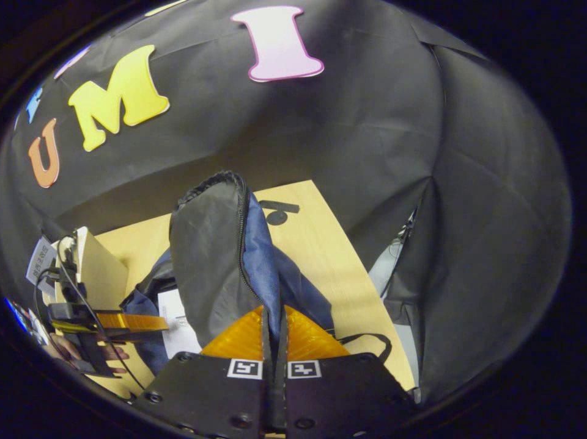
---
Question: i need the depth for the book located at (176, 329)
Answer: 26.4 cm

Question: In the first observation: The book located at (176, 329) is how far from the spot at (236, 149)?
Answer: 49.2 cm

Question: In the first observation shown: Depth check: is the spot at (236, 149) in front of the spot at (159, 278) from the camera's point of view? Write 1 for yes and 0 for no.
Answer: 0

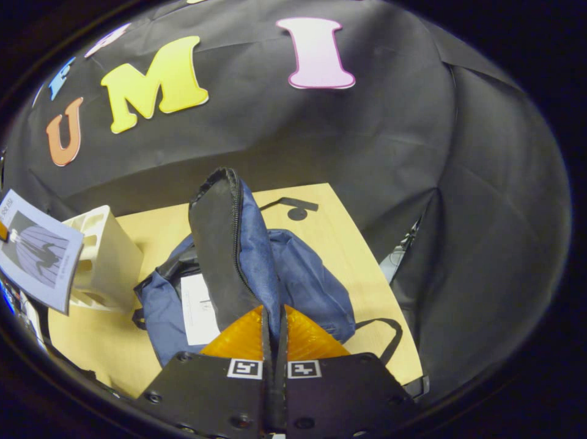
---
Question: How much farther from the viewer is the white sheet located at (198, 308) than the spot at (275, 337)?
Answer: 21.1 cm

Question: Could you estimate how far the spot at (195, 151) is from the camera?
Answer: 50.4 cm

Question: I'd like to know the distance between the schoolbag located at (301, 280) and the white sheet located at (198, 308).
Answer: 20.2 cm

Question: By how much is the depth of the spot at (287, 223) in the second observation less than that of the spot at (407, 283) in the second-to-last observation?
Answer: 36.8 cm

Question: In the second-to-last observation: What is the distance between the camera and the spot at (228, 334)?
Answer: 8.7 cm

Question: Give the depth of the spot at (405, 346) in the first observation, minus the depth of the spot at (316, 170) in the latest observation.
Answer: 15.7 cm

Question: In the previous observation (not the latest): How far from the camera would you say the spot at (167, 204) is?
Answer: 56.3 cm

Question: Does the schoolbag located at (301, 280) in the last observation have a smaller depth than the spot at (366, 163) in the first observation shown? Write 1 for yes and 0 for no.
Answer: 1

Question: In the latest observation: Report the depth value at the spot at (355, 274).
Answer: 40.4 cm

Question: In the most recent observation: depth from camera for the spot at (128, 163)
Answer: 47.9 cm

